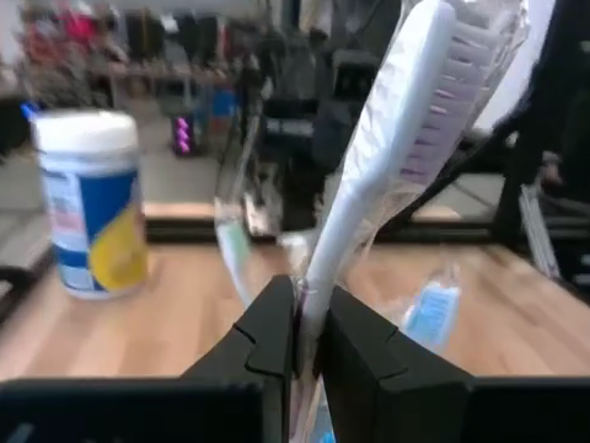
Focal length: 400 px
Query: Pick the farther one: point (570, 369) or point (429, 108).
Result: The farther one is point (570, 369).
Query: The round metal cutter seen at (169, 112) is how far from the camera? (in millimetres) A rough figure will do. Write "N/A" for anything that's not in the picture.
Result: N/A
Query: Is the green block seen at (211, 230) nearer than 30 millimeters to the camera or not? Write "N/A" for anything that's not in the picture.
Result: N/A
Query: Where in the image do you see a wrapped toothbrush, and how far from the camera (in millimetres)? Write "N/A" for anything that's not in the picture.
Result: (386, 160), 76 millimeters
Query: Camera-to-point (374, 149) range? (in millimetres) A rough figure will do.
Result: Estimated at 76 millimeters.
